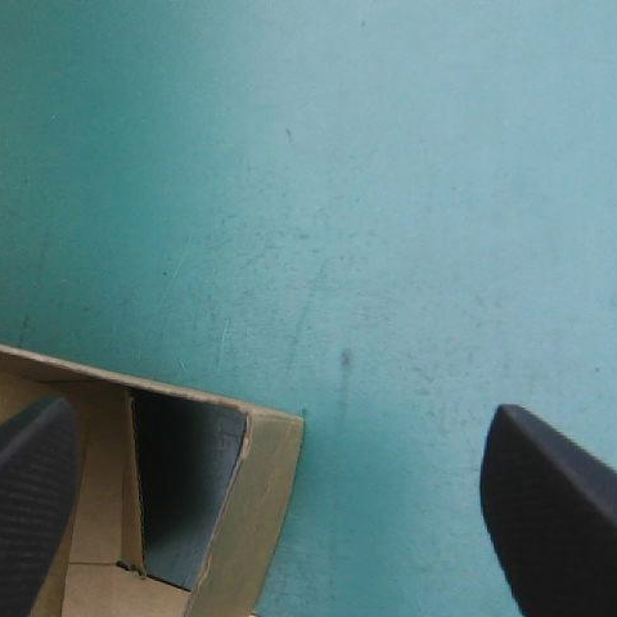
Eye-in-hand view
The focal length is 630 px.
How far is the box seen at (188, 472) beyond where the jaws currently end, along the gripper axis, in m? Ignoring sideways offset, the box is ahead of the fingertips along the gripper's pointing direction by 0.189 m.
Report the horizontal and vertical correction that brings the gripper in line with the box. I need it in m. Lining up the fingers on the box means moving them 0.049 m to the left and 0.152 m down.
